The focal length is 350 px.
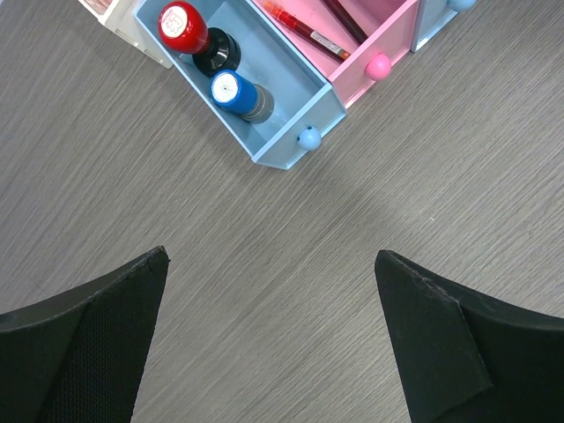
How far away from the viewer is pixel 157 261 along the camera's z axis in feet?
0.450

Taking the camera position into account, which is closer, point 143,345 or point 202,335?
point 143,345

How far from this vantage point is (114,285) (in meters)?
0.101

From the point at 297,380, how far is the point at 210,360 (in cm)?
8.8

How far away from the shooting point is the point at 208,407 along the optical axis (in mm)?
338

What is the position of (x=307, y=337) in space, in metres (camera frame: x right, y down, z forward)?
(0.023, 0.112, 0.311)

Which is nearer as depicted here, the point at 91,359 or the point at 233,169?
the point at 91,359

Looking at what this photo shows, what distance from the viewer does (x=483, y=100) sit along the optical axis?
0.891 ft

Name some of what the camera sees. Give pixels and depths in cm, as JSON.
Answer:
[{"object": "red-capped", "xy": [182, 26], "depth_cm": 25.6}, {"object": "pink bin", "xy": [388, 36], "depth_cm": 23.3}, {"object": "blue bin", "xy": [291, 92], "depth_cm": 31.1}]

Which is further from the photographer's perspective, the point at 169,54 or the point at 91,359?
the point at 169,54

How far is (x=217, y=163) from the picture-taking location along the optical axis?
0.335 m

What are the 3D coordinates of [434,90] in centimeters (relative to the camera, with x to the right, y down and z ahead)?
(12.5, -10.1, 28.1)

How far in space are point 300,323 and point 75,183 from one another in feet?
0.950

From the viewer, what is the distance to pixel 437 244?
0.281m

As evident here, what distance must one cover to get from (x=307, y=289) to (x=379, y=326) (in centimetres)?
6.9

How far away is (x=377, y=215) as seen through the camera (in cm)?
29.4

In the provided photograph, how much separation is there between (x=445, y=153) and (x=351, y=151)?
76 mm

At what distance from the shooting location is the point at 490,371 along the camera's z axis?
2.85 inches
